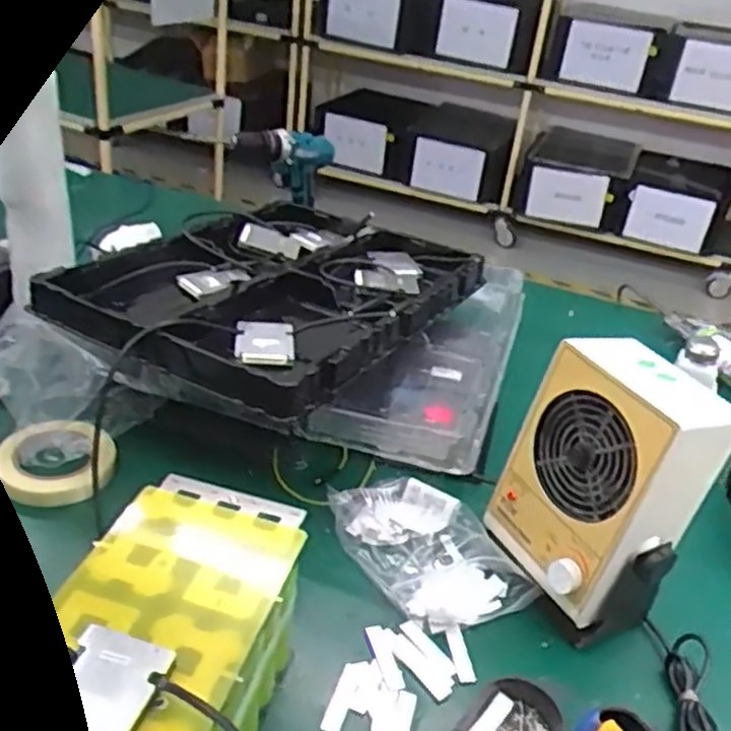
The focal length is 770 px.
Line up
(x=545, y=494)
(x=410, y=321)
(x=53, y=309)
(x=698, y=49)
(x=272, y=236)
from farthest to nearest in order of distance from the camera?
1. (x=698, y=49)
2. (x=272, y=236)
3. (x=410, y=321)
4. (x=53, y=309)
5. (x=545, y=494)

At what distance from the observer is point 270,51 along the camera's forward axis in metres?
2.738

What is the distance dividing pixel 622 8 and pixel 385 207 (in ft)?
3.358

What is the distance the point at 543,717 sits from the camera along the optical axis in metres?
0.635

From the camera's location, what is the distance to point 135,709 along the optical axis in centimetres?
44.6

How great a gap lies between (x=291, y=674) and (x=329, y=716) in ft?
0.162

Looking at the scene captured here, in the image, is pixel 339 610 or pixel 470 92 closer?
pixel 339 610

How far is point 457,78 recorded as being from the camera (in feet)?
9.086

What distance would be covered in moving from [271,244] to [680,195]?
2.149 meters

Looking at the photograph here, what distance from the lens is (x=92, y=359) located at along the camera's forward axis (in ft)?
2.465

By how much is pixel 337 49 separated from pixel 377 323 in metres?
2.006

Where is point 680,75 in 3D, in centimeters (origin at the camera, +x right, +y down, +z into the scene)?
(104.7, -96.2, 255.9)

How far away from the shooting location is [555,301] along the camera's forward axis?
1.213 meters

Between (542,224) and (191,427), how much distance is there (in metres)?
2.224

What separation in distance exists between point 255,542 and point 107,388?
31.5cm

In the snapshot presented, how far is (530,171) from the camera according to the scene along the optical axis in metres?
2.677

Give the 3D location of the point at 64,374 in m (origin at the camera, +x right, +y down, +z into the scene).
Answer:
(-0.314, 0.009, 0.803)

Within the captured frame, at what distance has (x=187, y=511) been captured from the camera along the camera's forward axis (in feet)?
1.966

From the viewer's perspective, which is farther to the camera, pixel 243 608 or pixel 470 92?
pixel 470 92

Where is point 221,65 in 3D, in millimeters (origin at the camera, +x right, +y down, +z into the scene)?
(-491, -1026, 2635)

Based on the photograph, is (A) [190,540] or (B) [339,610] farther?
(B) [339,610]

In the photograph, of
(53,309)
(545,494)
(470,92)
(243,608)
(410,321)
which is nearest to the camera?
(243,608)

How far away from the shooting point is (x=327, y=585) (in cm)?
72.5
